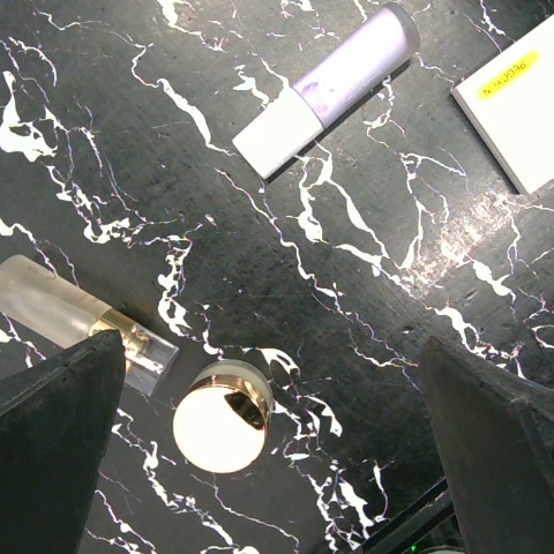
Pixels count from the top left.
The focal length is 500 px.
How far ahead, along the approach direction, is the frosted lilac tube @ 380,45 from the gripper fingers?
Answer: About 18.8 centimeters
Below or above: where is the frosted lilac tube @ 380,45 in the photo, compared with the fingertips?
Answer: Above
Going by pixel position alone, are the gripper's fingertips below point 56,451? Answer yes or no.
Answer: No
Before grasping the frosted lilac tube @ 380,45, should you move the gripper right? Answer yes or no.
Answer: Yes
